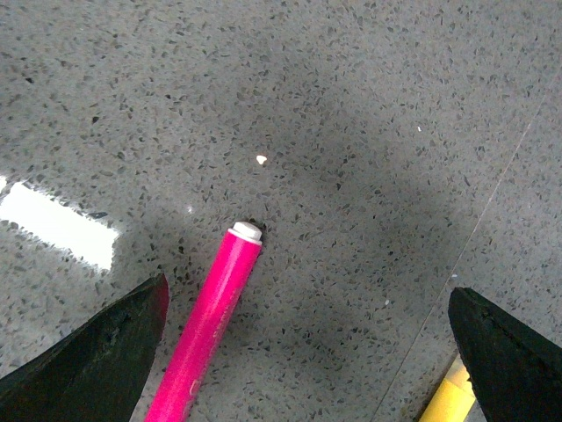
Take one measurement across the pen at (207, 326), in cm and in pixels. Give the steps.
Real size: about 1.4 cm
Edges: (189, 318), (223, 333)
Size in the image = sqrt((223 - 189)^2 + (333 - 318)^2) = 37 px
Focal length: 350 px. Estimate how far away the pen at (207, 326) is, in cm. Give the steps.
Depth = focal length * real size / size in the image = 350 * 1.4 / 37 = 13.2 cm
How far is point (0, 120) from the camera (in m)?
0.119
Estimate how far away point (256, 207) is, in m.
0.142
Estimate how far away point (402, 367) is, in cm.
16.1
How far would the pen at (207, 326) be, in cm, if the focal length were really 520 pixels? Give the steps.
Depth = focal length * real size / size in the image = 520 * 1.4 / 37 = 19.7 cm
